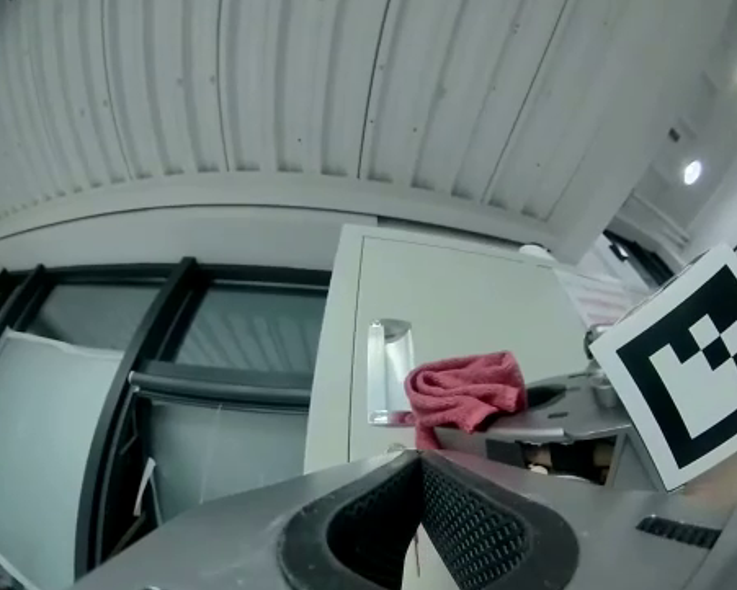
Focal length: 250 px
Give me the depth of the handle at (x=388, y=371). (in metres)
0.206 metres.
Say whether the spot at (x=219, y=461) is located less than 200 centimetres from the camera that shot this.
Yes.
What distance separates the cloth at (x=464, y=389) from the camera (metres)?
0.127 metres.
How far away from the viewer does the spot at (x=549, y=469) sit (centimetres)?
8.2 centimetres.
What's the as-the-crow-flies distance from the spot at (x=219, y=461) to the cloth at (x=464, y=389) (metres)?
0.991 metres.
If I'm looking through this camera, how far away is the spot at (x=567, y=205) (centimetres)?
119.3 centimetres.
